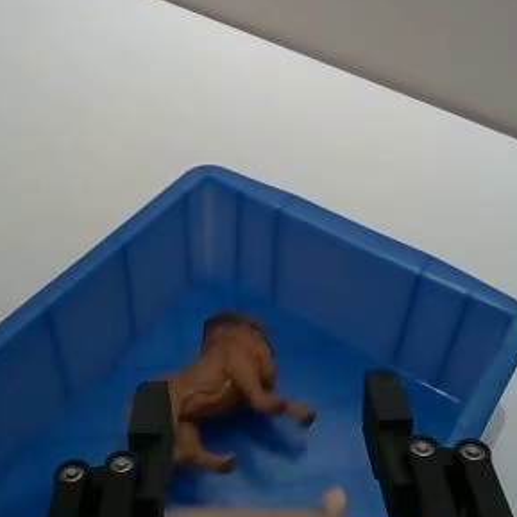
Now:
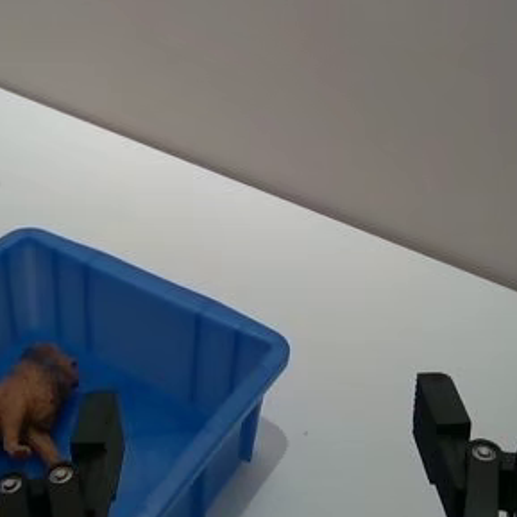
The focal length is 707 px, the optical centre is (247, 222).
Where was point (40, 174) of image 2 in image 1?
[185, 88]
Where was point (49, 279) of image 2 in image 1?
[230, 223]
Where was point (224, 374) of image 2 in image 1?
[441, 339]
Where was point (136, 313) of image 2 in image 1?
[337, 267]
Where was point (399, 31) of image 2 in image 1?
out of view
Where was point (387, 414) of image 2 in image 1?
out of view
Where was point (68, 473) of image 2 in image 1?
on the gripper
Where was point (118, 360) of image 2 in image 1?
[308, 312]
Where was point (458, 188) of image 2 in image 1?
out of view
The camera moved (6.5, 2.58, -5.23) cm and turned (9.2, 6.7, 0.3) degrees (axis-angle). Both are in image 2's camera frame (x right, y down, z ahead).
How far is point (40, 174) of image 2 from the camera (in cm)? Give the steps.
Same point in image 1: (185, 88)
Lens distortion: small
With the camera's turn undone = (185, 88) rotated by (-9.2, -6.7, -0.3) degrees = (102, 202)
Shift in x = 102 - 40 = 62 px
Pixels from centre = 102 - 247 = -145 px
Depth = (focal length * move right - pixels from centre * move ahead) / shift = (707 * 6.5 - (-145) * (-5.23)) / 62 = (4595.5 - 758.35) / 62 = 3837.15 / 62 = 61.9 cm
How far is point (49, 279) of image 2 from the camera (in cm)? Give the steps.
Same point in image 1: (230, 223)
Lens distortion: small
With the camera's turn undone = (230, 223) rotated by (-9.2, -6.7, -0.3) degrees = (146, 339)
Shift in x = 146 - 49 = 97 px
Pixels from centre = 146 - 247 = -101 px
Depth = (focal length * move right - pixels from centre * move ahead) / shift = (707 * 6.5 - (-101) * (-5.23)) / 97 = (4595.5 - 528.23) / 97 = 4067.27 / 97 = 41.9 cm
